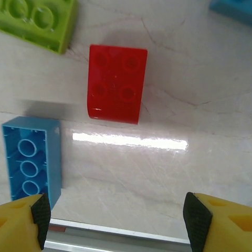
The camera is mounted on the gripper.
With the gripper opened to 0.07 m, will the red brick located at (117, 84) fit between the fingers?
Yes

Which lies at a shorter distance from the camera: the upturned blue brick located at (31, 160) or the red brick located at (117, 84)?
The red brick

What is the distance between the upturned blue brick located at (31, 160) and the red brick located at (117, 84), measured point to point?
Around 7.7 cm

